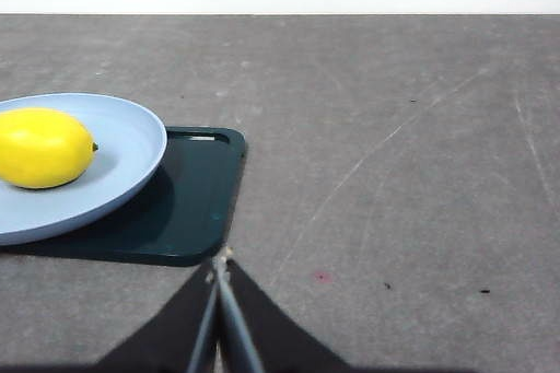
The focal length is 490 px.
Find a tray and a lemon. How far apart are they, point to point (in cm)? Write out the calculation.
Tray: at (174, 223), depth: about 33.0 cm
Lemon: at (31, 147), depth: about 33.1 cm
Difference across the image: about 10.9 cm
Depth difference = 33.1 - 33.0 = 0.1 cm
Total distance = sqrt(difference across the image^2 + depth difference^2) = sqrt(10.9^2 + 0.1^2) = 10.9 cm
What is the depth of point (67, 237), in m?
0.321
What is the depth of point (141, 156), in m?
0.376
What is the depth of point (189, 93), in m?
0.508
